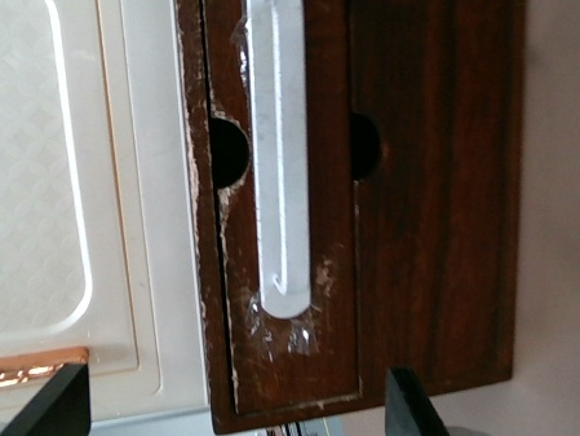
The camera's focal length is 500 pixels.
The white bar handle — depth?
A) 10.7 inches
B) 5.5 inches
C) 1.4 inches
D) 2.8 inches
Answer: A
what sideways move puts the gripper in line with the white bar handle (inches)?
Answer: 0.7 inches to the right
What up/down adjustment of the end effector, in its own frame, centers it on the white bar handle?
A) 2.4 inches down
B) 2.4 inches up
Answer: B
